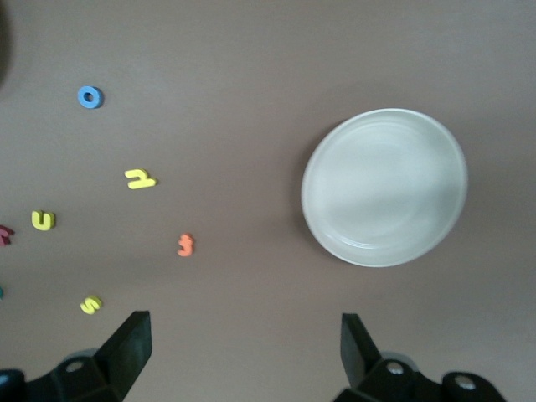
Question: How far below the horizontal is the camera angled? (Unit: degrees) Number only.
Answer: 74

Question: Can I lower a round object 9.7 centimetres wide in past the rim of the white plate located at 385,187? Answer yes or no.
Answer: Yes

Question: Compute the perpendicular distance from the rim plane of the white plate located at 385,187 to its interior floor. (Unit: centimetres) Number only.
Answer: 1.9

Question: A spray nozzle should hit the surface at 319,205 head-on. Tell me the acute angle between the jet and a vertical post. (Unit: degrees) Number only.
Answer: 23

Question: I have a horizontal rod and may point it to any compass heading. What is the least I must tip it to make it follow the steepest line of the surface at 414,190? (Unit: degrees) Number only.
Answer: 2

